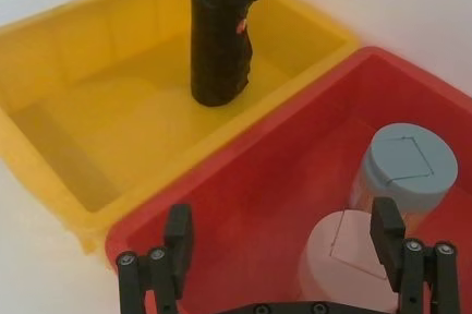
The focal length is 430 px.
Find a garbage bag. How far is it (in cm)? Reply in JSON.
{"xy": [222, 8], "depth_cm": 28.1}
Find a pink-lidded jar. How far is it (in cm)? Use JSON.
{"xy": [342, 254], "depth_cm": 19.4}
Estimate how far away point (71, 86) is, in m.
0.353
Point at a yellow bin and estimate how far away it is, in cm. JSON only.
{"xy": [44, 129], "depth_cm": 32.4}
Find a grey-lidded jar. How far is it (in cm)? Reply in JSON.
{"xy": [412, 165], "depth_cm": 23.4}
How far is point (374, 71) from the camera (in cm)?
33.0
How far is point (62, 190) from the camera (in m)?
0.215
